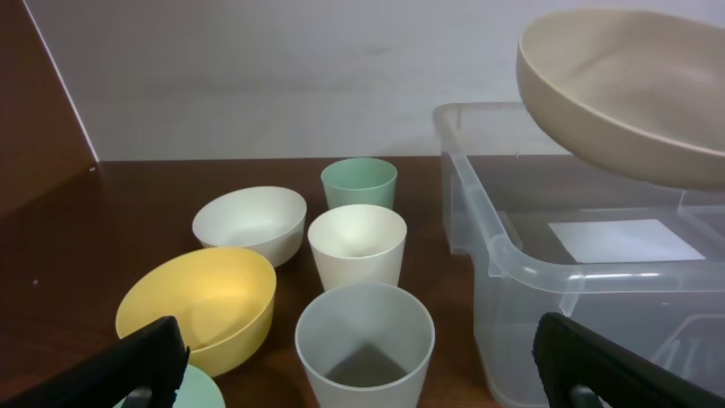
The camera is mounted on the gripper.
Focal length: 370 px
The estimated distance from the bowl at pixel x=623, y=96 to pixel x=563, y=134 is 13 cm.
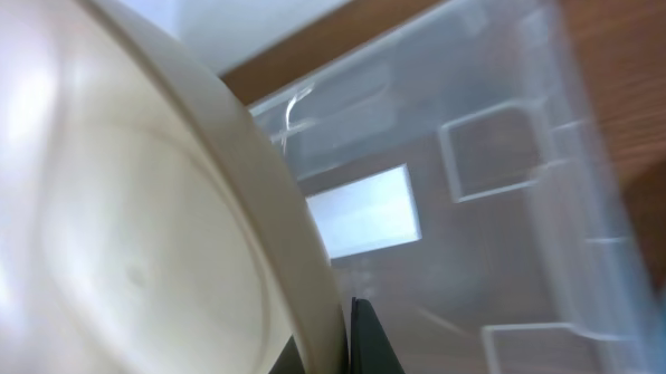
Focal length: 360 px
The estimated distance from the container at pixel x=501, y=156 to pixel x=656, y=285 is 13 cm.
